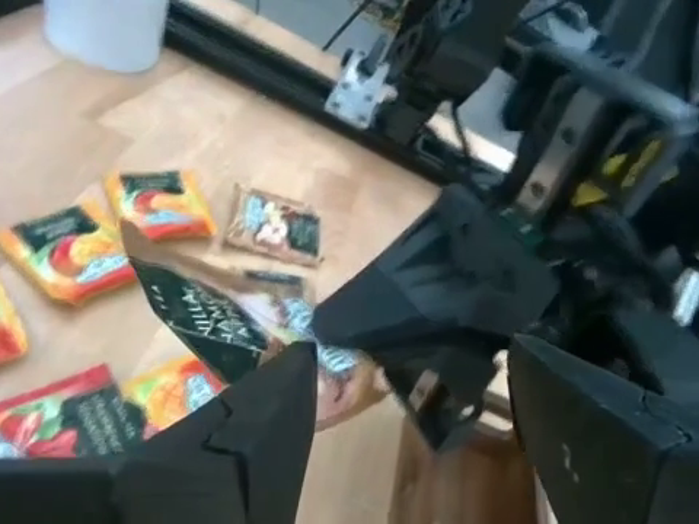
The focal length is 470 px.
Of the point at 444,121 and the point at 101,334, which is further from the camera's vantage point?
the point at 444,121

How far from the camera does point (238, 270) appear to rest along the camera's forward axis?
34.4 cm

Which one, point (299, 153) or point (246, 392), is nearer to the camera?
point (246, 392)

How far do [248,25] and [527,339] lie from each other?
0.587 meters

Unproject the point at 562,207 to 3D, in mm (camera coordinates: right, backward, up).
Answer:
(73, -158, 19)

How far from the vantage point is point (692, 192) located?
183 millimetres

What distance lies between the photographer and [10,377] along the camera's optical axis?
24.1 centimetres

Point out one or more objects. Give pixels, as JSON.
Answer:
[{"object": "held sachet", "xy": [208, 313]}]

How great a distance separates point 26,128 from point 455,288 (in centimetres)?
34.4

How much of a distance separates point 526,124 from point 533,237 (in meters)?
0.040

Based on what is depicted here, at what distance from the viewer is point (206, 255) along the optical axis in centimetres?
34.1

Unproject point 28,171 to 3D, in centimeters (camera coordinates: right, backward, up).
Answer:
(-21.7, -32.5, 6.2)

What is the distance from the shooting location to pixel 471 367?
176mm

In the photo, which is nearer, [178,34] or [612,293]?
[612,293]

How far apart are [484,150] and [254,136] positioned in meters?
0.328

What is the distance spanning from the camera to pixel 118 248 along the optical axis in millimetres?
306

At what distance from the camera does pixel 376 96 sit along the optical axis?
553mm

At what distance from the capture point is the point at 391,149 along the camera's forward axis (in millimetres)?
514
